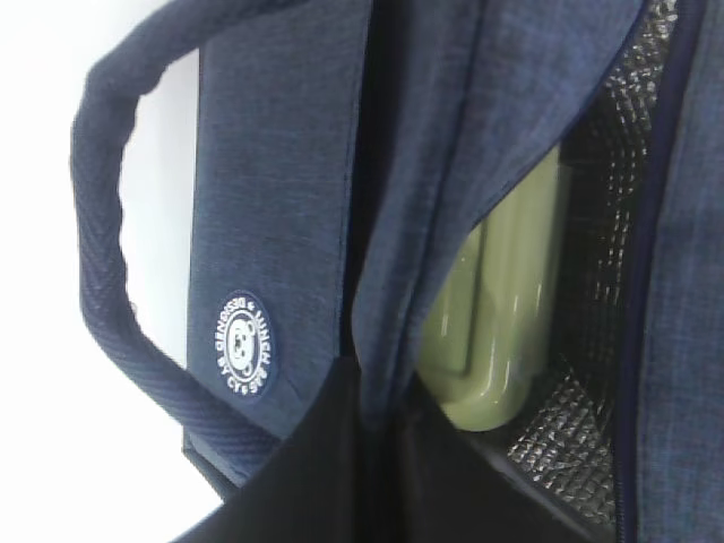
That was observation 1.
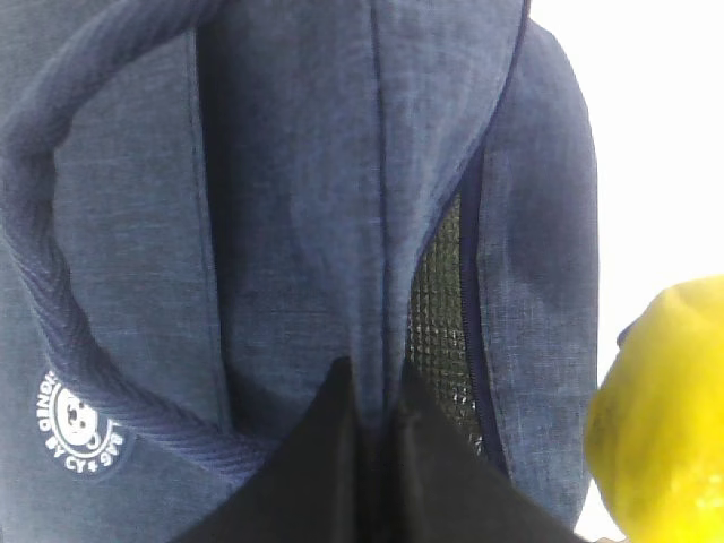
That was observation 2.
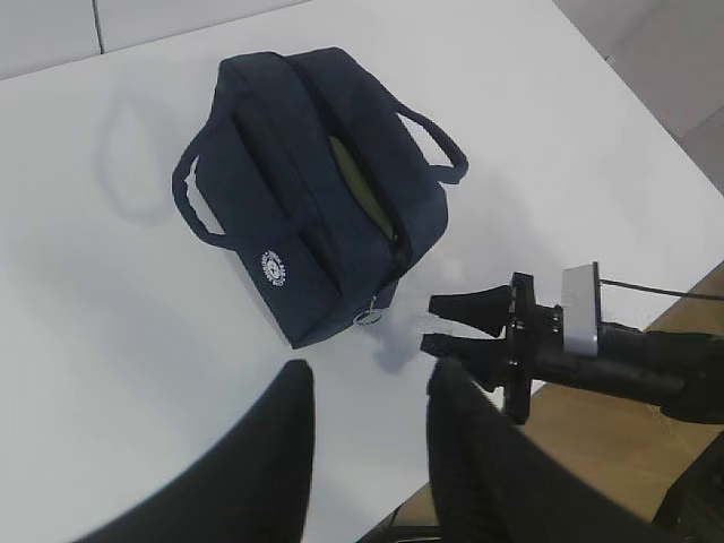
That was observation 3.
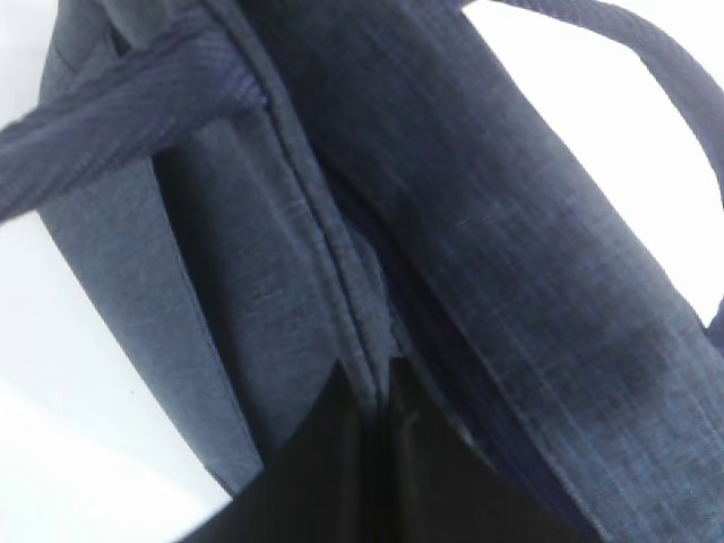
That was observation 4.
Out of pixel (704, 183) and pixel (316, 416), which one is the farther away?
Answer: pixel (704, 183)
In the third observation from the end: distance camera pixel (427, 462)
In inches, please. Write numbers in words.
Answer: three inches
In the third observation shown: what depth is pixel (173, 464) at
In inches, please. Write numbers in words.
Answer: nineteen inches
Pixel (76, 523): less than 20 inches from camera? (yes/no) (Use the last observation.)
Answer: yes
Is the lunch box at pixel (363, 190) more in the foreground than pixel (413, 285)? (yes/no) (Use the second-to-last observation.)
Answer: yes
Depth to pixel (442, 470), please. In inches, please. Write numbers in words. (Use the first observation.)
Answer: three inches
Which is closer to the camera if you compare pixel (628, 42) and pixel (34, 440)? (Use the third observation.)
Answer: pixel (34, 440)
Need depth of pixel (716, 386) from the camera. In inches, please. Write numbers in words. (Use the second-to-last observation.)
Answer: sixteen inches
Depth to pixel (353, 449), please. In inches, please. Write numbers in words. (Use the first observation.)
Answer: three inches
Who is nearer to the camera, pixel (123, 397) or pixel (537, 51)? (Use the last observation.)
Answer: pixel (123, 397)
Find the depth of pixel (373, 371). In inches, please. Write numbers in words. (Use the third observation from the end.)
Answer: four inches
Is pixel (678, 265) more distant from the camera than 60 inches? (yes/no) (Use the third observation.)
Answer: no
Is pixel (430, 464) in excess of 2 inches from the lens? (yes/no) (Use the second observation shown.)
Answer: yes
